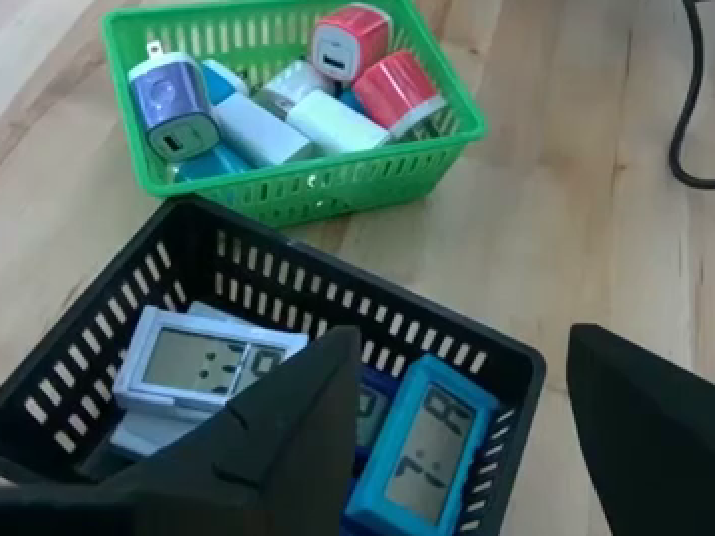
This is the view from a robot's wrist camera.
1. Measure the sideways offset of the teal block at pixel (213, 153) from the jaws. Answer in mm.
left 98 millimetres
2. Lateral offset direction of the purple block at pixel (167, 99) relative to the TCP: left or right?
left
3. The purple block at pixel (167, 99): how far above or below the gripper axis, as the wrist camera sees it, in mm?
up 17 millimetres
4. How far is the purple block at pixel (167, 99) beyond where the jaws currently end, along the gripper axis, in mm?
171 millimetres
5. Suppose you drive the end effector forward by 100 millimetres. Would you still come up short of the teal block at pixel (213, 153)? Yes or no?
yes
